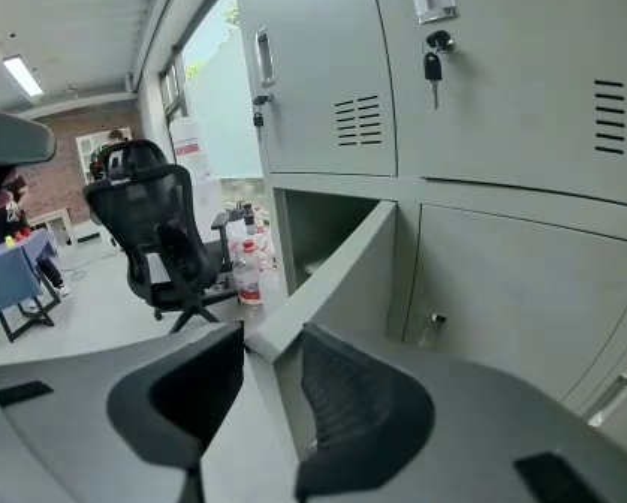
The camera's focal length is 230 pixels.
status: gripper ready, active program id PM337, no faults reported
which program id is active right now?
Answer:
PM337
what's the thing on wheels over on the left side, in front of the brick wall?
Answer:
a black office chair
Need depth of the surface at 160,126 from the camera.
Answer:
269.5 centimetres
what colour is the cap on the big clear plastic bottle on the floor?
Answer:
the cap is red.
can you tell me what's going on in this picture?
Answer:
a gripper is up close to a bank of metal lockers with one lower door partly open, in a bright room with an office chair and a few people in the background.
